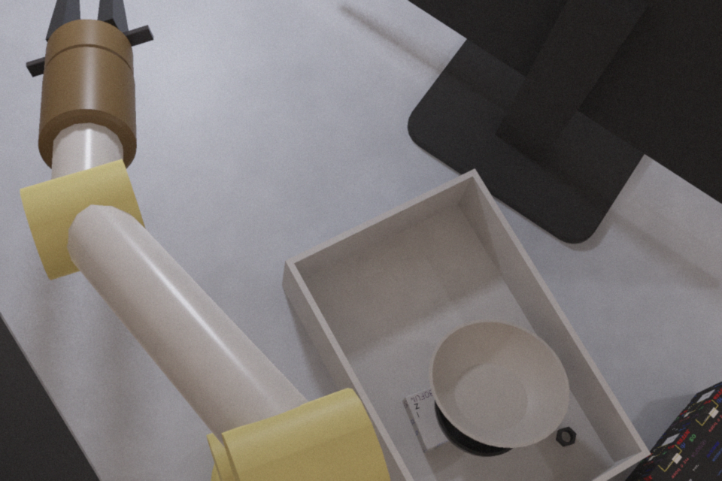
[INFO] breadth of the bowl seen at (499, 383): 4.8 inches.
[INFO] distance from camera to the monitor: 37.3 inches.
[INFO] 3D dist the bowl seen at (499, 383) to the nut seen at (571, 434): 3.9 inches.
